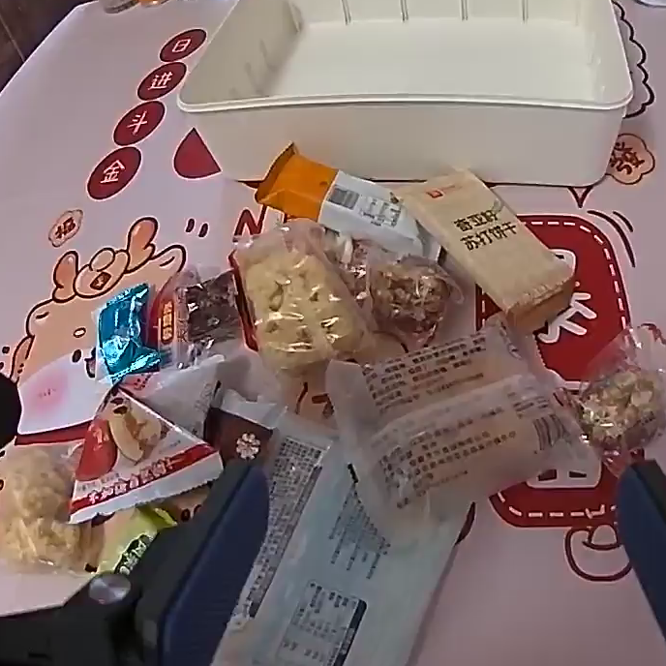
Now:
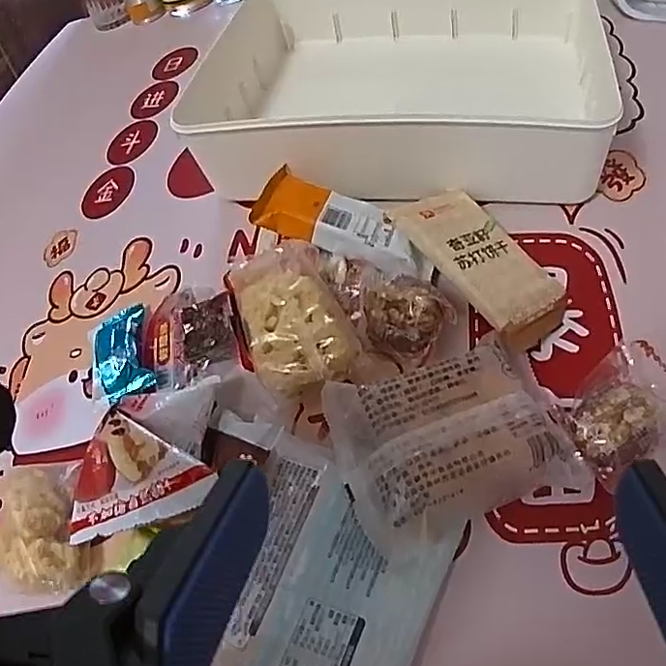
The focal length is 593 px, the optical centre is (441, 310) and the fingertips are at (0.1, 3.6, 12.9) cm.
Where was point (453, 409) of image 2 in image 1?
[458, 390]
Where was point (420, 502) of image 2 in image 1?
[423, 483]
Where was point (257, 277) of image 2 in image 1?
[262, 256]
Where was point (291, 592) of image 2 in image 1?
[291, 575]
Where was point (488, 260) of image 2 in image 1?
[495, 241]
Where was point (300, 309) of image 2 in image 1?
[305, 288]
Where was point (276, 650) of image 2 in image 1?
[275, 633]
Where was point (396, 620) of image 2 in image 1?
[397, 604]
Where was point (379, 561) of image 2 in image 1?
[381, 543]
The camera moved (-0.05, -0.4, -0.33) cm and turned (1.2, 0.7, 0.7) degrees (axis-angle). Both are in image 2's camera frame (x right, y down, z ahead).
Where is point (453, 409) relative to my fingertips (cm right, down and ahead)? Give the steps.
Match in image 1: (458, 390)
Lens distortion: small
Corrected for the turn = (458, 390) rotated by (-1.2, -0.7, -0.7) degrees = (452, 402)
Shift in y = 402 - 409 = -7 px, too small to triangulate
Depth by eye ≈ 29.1 cm
Right of the camera = (x - centre x) * depth / focal length = (453 - 441) * 29.1 / 593 = 0.6 cm
Down from the camera = (y - centre y) * depth / focal length = (409 - 310) * 29.1 / 593 = 4.9 cm
From the fingertips = (right, down, depth) - fingertips = (0.6, 4.9, 29.1) - (0.1, 3.6, 12.9) = (0.5, 1.3, 16.2) cm
Between the fingers? no
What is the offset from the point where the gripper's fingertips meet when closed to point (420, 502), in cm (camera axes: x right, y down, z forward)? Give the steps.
Match in image 1: (423, 483)
Lens distortion: small
Corrected for the turn = (423, 483) rotated by (-1.2, -0.7, -0.7) degrees = (418, 497)
Shift in y = 497 - 502 = -5 px, too small to triangulate
Depth by eye ≈ 26.5 cm
Right of the camera ≈ -1.0 cm
Down from the camera ≈ 8.9 cm
From the fingertips = (right, down, depth) - fingertips = (-1.0, 8.9, 26.5) - (0.1, 3.6, 12.9) = (-1.1, 5.3, 13.6) cm
Between the fingers? no
